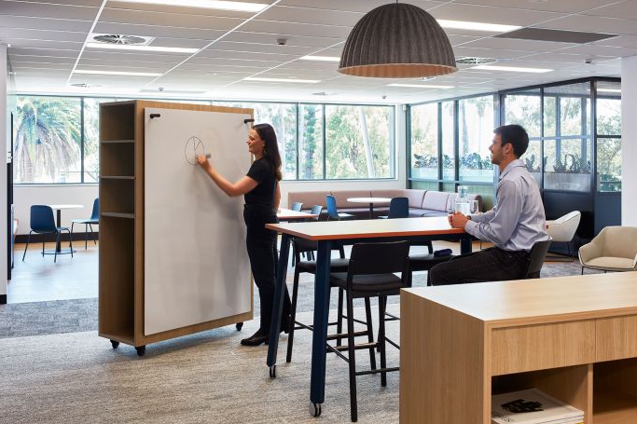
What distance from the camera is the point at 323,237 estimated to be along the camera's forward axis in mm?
4014

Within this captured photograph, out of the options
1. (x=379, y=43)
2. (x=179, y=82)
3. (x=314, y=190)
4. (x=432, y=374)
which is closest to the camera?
(x=432, y=374)

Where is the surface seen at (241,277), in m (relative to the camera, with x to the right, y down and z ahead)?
(-0.63, 0.53, 5.72)

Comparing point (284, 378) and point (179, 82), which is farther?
point (179, 82)

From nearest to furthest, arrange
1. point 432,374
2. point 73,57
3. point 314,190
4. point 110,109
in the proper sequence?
point 432,374 → point 110,109 → point 73,57 → point 314,190

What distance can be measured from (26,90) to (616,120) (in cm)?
1013

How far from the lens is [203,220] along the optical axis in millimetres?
5414

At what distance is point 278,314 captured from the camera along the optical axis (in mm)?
4612

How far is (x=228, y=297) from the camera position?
5647mm

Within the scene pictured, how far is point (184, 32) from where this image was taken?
7.17 meters

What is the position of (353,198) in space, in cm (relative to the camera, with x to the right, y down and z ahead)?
(65, -25, 1328)

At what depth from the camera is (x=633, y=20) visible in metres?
6.65

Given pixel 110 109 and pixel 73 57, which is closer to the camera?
pixel 110 109

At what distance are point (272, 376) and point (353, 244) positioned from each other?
1.12 metres

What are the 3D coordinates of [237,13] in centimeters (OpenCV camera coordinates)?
(-72, -177, 633)

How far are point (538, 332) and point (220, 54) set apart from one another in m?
7.08

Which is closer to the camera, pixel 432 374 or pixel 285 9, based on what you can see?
pixel 432 374

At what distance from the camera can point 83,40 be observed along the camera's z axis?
760 centimetres

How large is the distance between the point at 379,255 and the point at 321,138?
450 inches

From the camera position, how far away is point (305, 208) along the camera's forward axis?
47.2 ft

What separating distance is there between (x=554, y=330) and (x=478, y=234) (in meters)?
2.05

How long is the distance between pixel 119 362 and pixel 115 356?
0.56 ft

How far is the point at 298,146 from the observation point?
49.8ft
